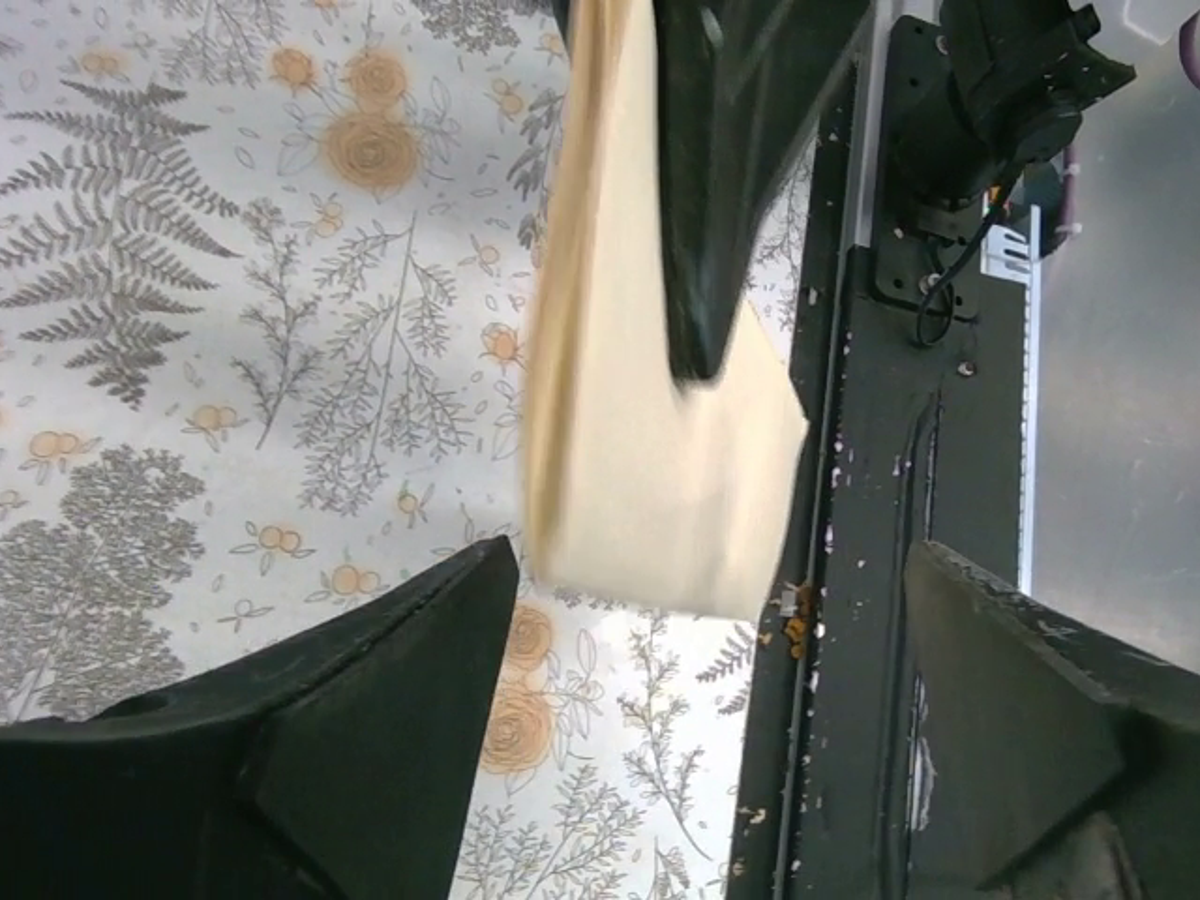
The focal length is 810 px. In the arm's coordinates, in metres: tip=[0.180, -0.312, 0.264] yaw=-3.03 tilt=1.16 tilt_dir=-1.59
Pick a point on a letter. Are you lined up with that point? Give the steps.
Letter: at (640, 441)
Spot straight below the gripper: (704, 560)
Offset right in the picture ≈ -0.021 m
Offset up in the picture ≈ 0.009 m
Picture right, in the arm's axes = (cos(yaw), sin(yaw)) = (cos(-3.03), sin(-3.03)) = (-0.994, -0.111)
Picture up, in the arm's axes = (-sin(yaw), cos(yaw)) = (0.111, -0.994)
Move = offset right × picture right + offset up × picture up = -0.021 × (-0.994, -0.111) + 0.009 × (0.111, -0.994) = (0.022, -0.007) m
Target = tip + move = (0.180, -0.312) + (0.022, -0.007) = (0.202, -0.319) m
Distance to move = √(0.022² + (-0.007)²) = 0.023 m
Lined up (within 0.02 m)? 0.023 ≥ 0.02, so no
